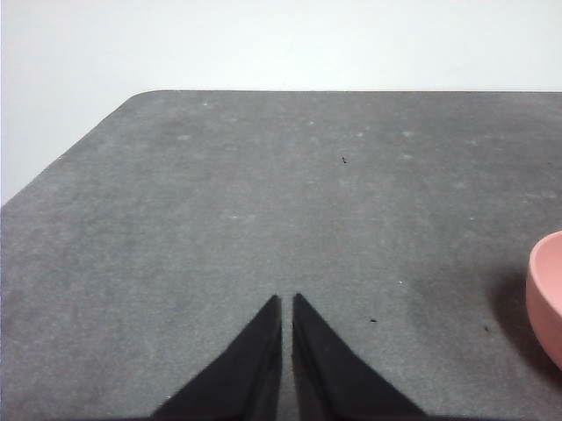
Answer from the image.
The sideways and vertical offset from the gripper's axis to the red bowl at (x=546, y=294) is 14 cm to the right and 4 cm down.
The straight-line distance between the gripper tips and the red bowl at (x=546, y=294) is 16 cm.
